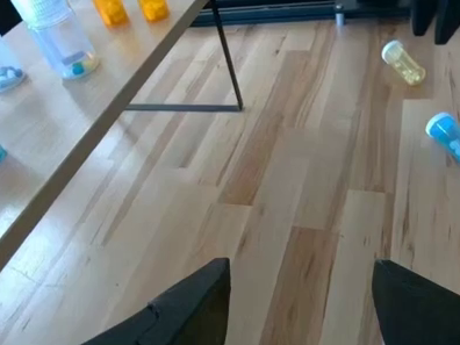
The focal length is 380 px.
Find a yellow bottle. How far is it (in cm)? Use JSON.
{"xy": [396, 57], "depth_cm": 45.9}
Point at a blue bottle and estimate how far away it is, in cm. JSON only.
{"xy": [446, 131], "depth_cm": 36.4}
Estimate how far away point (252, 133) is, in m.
0.44
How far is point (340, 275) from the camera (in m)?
0.31
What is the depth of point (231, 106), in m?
0.48
